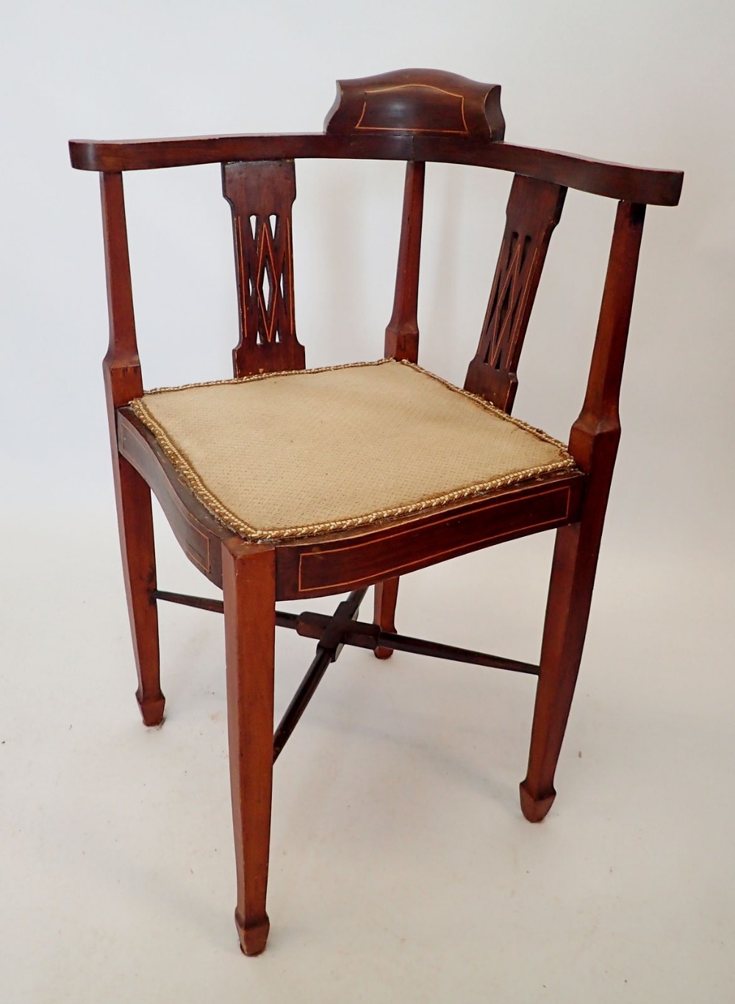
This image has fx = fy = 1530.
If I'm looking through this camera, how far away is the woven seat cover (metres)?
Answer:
Depth: 1.49 m.
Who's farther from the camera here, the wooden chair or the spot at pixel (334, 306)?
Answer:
The more distant is the spot at pixel (334, 306).
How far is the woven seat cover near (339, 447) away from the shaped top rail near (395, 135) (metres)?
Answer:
My estimate is 0.40 m.
